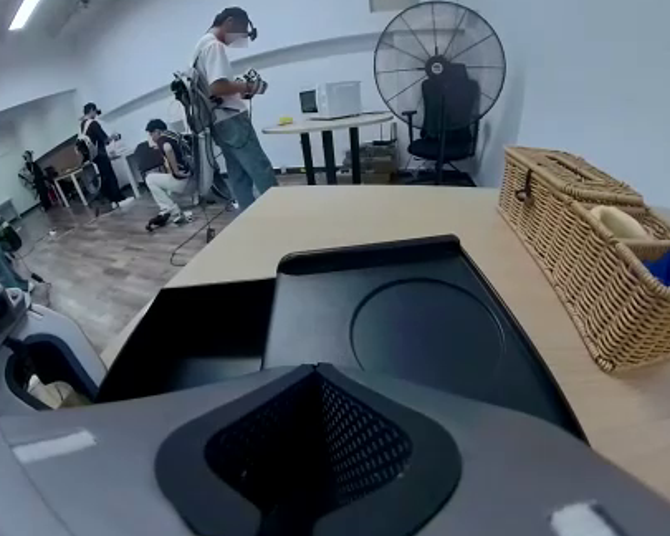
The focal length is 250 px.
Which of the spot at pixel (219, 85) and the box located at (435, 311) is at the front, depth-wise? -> the box located at (435, 311)
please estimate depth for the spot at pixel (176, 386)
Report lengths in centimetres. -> 17.9 centimetres
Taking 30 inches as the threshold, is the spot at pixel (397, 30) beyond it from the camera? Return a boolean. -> true
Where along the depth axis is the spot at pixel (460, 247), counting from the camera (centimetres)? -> 17.2 centimetres
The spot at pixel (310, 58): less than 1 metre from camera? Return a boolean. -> false
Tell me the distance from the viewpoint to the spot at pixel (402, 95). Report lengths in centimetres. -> 138.5 centimetres
